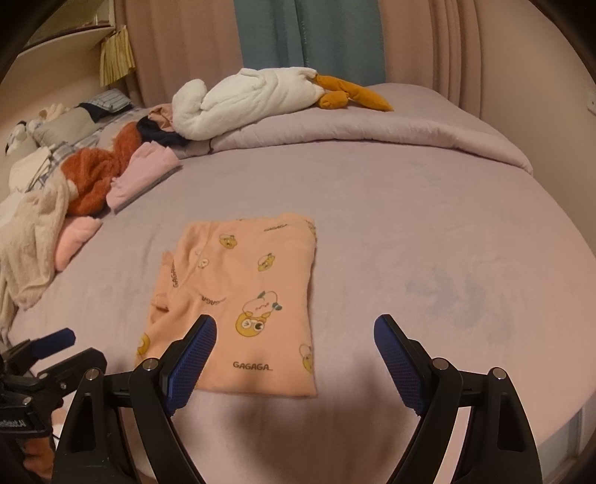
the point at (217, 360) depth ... 21 centimeters
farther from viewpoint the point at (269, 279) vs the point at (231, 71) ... The point at (231, 71)
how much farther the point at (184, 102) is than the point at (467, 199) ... 15 centimeters
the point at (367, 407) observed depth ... 17 centimeters
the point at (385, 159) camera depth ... 52 centimeters
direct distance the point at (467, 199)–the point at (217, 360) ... 53 centimeters
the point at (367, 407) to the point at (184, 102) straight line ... 83 centimeters
